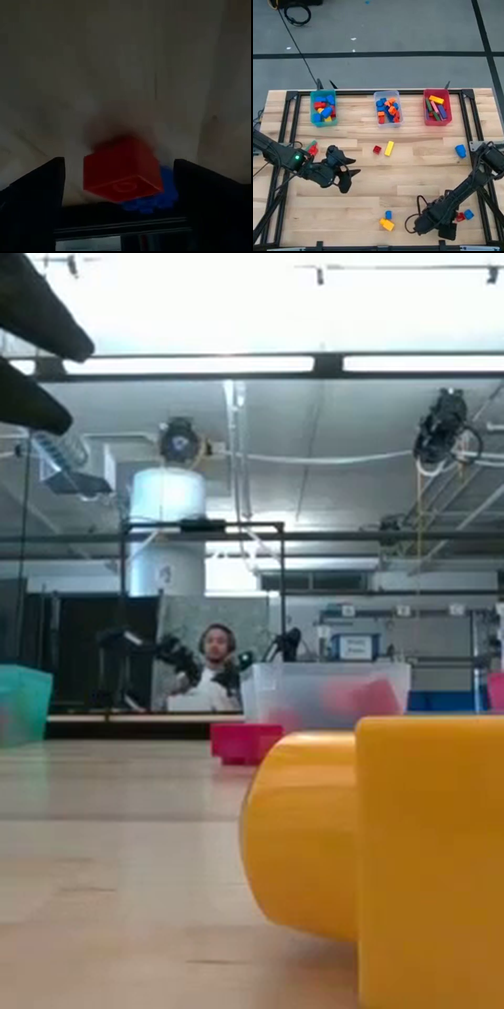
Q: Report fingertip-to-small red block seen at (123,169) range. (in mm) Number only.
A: 3
